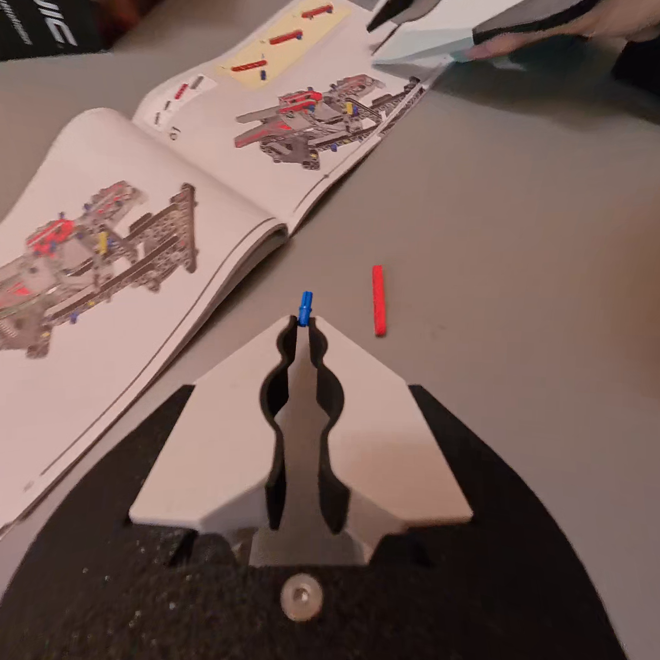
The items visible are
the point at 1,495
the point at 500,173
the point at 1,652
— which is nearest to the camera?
the point at 1,652

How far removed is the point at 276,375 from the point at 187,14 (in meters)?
0.307

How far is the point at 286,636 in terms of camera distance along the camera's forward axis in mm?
43

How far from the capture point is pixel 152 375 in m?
0.159

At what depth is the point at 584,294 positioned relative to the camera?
0.668ft

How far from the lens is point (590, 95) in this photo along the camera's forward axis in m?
0.266

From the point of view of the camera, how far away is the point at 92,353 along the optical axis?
0.529 feet

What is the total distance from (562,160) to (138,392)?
0.283m

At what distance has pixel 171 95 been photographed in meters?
0.220

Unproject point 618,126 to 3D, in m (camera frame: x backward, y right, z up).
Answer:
(-0.257, 0.186, 0.131)

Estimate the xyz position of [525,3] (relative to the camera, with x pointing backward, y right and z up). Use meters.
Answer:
(-0.205, 0.099, 0.167)

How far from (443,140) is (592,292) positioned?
12.7 cm

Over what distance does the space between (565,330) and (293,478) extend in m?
0.159

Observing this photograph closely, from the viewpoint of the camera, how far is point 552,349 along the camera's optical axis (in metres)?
0.189

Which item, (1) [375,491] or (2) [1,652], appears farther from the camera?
(1) [375,491]

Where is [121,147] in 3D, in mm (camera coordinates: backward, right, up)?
(-185, -112, 95)

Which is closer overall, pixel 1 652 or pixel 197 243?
pixel 1 652

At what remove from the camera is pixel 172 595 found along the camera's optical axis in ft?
0.149

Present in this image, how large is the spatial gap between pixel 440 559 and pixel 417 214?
19.2 cm

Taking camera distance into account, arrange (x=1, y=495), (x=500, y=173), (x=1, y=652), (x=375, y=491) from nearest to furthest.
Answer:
(x=1, y=652), (x=375, y=491), (x=1, y=495), (x=500, y=173)

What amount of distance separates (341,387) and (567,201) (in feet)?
0.693

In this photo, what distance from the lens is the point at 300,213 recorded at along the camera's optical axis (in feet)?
0.657
